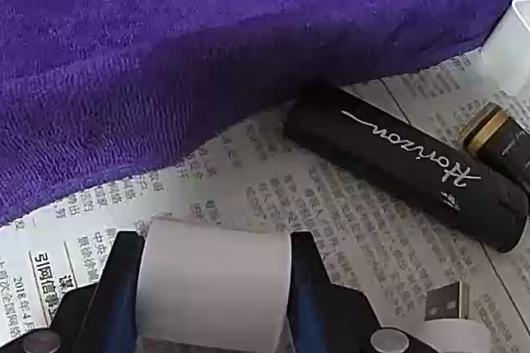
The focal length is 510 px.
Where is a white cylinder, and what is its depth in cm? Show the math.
Position in the image: (213, 290)
Edges: (139, 278), (288, 295)
Span in the image = √((288 - 139)² + (295 - 278)²) = 150 px
Physical span ≈ 3.0 cm
Distance = focal length · physical span / span in the image = 510 · 3.0 / 150 = 10.2 cm
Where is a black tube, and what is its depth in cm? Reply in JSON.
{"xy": [405, 166], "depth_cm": 13.6}
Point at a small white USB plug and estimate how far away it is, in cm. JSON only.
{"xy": [456, 323], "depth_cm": 10.4}
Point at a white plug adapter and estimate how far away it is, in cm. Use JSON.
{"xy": [528, 44], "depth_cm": 15.3}
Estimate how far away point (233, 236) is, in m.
0.11
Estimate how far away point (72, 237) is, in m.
0.13
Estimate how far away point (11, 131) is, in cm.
11.1
